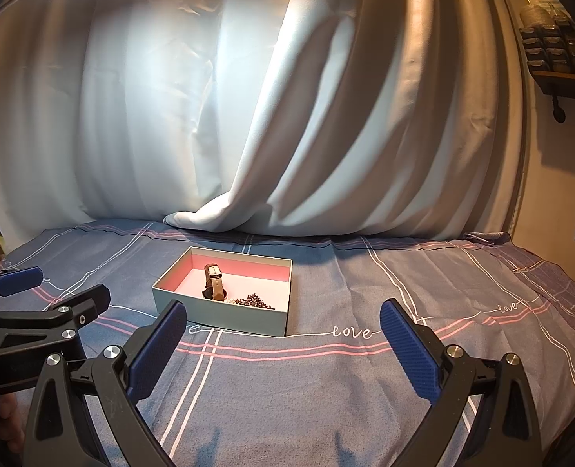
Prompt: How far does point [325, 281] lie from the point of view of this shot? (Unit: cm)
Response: 43.9 cm

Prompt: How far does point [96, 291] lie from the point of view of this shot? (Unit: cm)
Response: 11.3 cm

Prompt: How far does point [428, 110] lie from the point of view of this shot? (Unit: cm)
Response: 44.3 cm

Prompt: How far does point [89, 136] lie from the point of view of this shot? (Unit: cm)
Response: 42.8 cm

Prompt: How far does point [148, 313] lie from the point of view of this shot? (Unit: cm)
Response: 30.4 cm

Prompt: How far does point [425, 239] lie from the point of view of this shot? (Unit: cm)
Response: 63.0 cm

